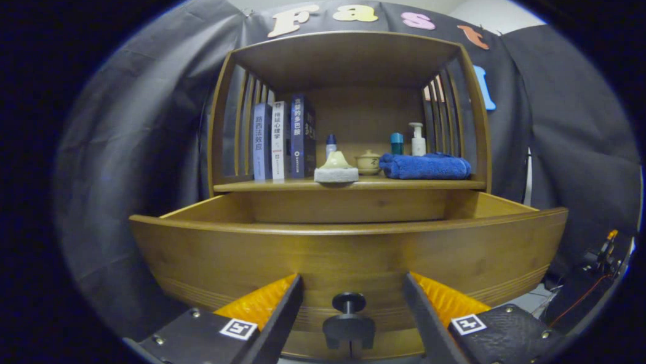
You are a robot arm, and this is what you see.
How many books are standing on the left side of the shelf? Three books.
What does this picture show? A two-fingered gripper faces a wooden cabinet with an open drawer, above which a shelf holds books, a blue towel, bottles and a small lidded pot.
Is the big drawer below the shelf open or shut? The drawer is open.
Which has the larger distance to the camera, the point at 293,110 or the point at 458,103? The point at 293,110.
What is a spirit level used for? It is used to check whether a surface is level or upright.
Camera-wise, the point at 348,252 or the point at 367,162, which is closer? The point at 348,252.
